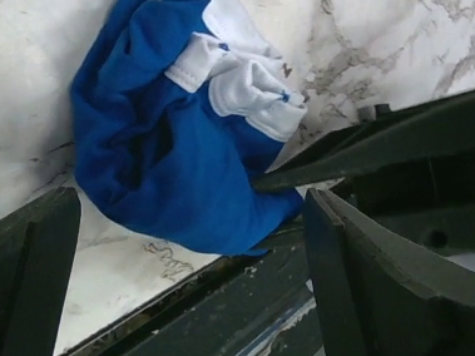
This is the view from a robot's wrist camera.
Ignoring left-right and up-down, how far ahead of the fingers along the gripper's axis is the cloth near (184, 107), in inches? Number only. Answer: 1.7
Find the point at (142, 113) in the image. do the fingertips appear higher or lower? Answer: lower
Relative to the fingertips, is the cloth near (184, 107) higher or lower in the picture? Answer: higher
